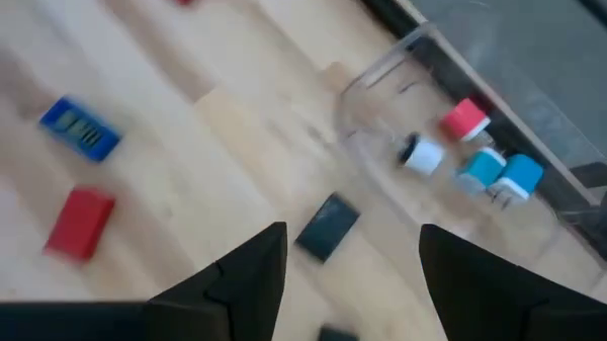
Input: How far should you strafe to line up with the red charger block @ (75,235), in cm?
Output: left: 23.2cm
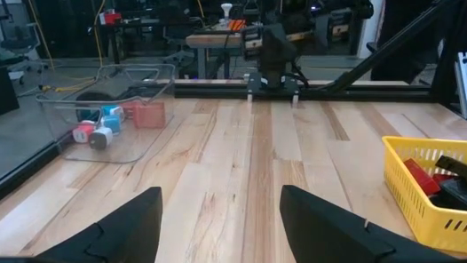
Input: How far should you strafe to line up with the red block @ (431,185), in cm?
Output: right: 24.3cm
